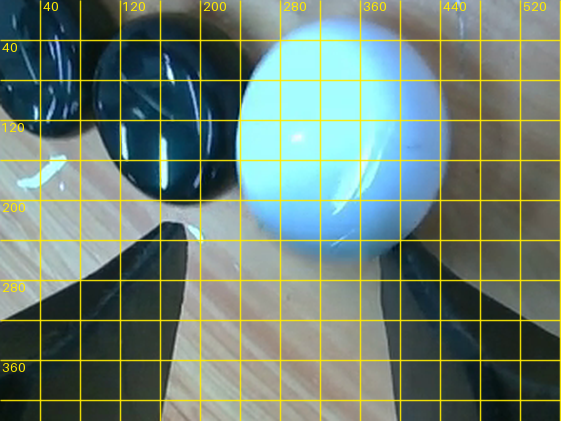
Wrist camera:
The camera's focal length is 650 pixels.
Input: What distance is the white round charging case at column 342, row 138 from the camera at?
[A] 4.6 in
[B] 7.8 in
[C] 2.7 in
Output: [A]
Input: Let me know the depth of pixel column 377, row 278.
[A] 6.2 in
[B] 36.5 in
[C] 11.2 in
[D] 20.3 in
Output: [A]
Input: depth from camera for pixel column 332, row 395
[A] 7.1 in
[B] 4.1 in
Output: [A]
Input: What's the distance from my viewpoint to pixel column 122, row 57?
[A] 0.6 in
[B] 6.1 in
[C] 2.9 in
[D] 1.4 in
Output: [B]
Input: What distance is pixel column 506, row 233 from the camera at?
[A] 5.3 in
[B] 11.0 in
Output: [A]
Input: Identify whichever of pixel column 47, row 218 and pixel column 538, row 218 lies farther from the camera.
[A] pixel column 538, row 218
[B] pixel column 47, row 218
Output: [B]
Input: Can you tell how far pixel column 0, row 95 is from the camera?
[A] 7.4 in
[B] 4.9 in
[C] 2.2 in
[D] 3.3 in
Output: [A]
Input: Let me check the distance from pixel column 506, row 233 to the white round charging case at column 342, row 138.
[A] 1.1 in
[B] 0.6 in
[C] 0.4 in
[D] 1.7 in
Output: [D]
